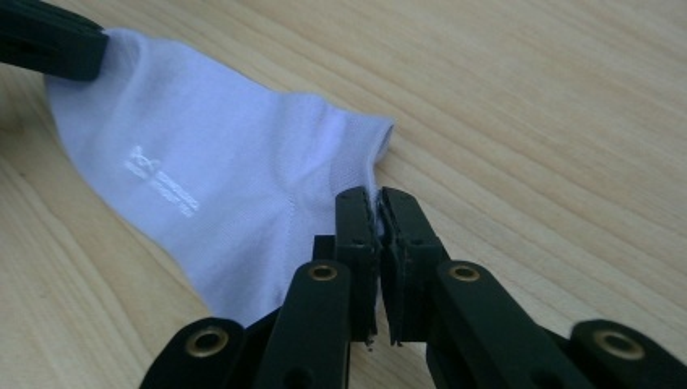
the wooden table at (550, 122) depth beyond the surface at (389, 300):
2 in.
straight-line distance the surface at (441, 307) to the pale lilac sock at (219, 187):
4 in.
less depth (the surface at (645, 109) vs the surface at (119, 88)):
The surface at (645, 109).
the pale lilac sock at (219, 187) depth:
5 in.
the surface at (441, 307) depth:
3 in.
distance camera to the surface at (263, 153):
5 in.
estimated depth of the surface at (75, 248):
5 in.
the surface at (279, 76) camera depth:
7 in.
